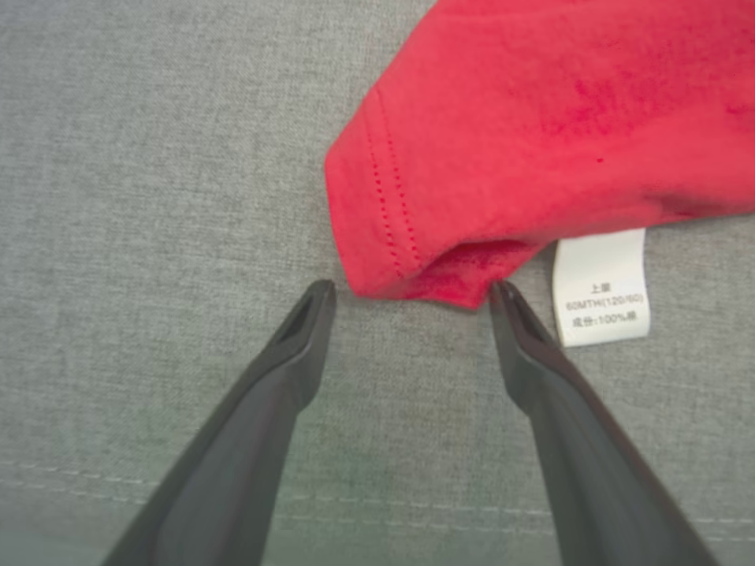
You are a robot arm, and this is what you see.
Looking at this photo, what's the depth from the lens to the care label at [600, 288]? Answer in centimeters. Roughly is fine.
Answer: about 11 centimeters
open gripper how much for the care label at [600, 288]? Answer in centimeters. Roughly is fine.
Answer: about 3 centimeters
